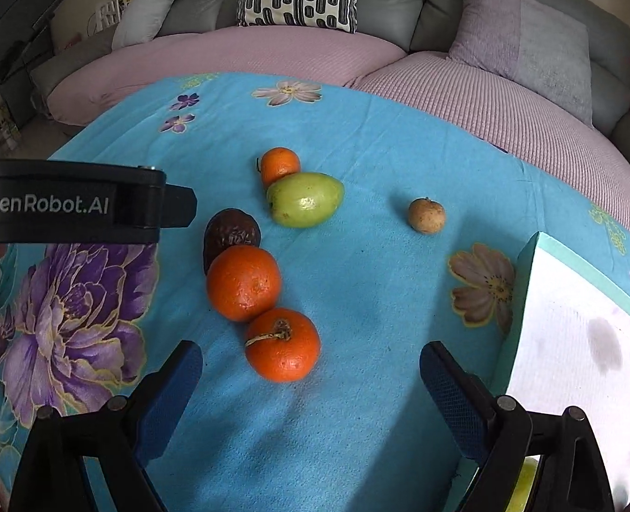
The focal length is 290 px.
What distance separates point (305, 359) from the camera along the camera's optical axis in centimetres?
11.9

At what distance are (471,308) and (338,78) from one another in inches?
17.18

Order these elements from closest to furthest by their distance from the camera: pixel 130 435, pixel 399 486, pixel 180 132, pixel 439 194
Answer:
1. pixel 130 435
2. pixel 399 486
3. pixel 439 194
4. pixel 180 132

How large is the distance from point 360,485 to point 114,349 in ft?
0.500

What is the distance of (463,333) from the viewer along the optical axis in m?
0.143

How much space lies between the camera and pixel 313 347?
0.401 ft

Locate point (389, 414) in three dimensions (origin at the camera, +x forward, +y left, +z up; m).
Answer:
(0.118, -0.036, -0.076)

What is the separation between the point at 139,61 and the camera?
1.853 ft

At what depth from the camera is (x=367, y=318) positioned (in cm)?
14.9

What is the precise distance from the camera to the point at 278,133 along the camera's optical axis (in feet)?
0.828

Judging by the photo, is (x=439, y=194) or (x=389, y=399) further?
(x=439, y=194)

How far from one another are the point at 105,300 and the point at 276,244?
122 mm

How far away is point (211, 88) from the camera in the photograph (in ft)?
1.057

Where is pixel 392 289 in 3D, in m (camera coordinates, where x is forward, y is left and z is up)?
(0.160, -0.045, -0.019)

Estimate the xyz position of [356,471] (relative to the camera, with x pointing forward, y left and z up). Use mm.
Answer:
(102, -20, -98)

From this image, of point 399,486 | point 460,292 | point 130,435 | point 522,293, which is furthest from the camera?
point 460,292

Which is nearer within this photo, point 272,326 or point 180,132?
point 272,326

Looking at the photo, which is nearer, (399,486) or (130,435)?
(130,435)

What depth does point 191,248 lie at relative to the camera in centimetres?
17.4

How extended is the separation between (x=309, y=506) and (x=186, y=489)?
0.059m

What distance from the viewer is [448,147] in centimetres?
24.8

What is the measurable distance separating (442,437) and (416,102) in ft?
1.303

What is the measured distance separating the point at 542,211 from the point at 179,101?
1.441 feet
